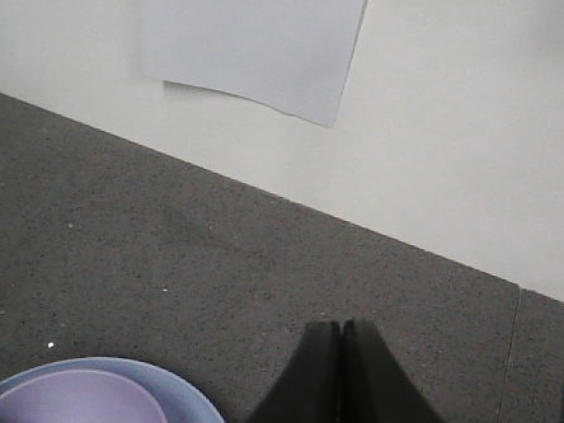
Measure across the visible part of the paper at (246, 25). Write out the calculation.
Physical span ≈ 21.6 cm
Edges: (142, 25), (360, 25)
Span in the image = 360 − 142 = 218 px
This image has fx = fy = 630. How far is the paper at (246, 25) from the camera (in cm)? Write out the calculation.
Distance from the camera = focal length × physical span ÷ span in the image = 630 × 21.6 ÷ 218 = 62.4 cm
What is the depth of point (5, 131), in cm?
72.6
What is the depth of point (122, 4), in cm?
64.4
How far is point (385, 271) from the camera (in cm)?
66.1
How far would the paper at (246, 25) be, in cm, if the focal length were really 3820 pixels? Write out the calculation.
Distance from the camera = focal length × physical span ÷ span in the image = 3820 × 21.6 ÷ 218 = 378.5 cm
